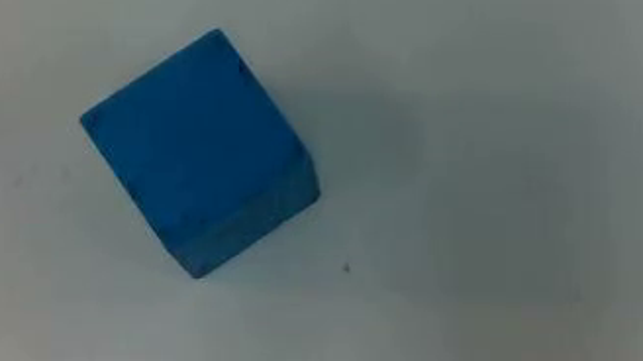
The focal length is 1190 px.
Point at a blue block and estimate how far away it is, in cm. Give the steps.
Position in the image: (197, 138)
Endpoints: (149, 72), (260, 236)
Size in the image = sqrt((260 - 149)^2 + (236 - 72)^2) = 198 px
Actual size ≈ 6.2 cm
Distance = focal length * actual size / size in the image = 1190 * 6.2 / 198 = 37.3 cm
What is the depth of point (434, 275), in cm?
37.6
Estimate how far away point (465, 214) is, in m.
0.380
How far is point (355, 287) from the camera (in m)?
0.377
